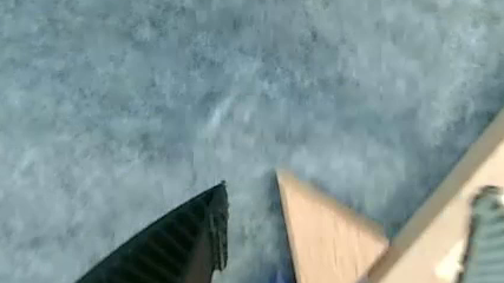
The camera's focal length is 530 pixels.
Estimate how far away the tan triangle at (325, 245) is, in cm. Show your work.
Physical size ≈ 2.4 cm
Edges: (291, 252), (383, 235)
Apparent size = sqrt((383 - 291)^2 + (252 - 235)^2) = 94 px
Depth = focal length * physical size / apparent size = 530 * 2.4 / 94 = 13.5 cm
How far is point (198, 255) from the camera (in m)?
0.110
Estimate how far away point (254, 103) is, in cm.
13.0
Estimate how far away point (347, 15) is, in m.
0.122
